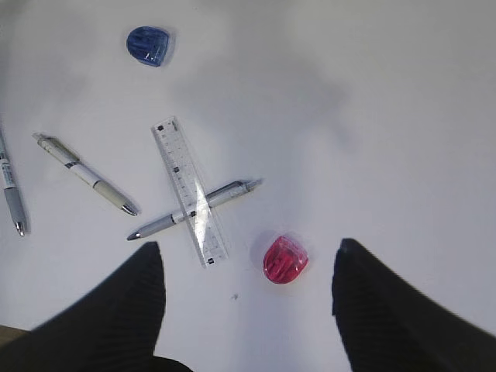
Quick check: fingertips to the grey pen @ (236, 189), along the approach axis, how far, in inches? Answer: 9.4 inches
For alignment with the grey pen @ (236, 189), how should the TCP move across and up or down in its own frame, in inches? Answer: 0.2 inches to the left; 4.0 inches down
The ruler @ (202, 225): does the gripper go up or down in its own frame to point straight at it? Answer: down
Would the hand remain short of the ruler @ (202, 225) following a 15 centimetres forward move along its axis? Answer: yes
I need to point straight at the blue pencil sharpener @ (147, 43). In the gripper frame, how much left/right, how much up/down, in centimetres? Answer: 9.6 centimetres to the left; 3.0 centimetres up
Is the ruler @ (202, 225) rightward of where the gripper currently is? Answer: no
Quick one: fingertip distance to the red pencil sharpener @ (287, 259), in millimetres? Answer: 252 millimetres
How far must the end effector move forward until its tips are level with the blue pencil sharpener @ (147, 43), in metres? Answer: 0.320 metres
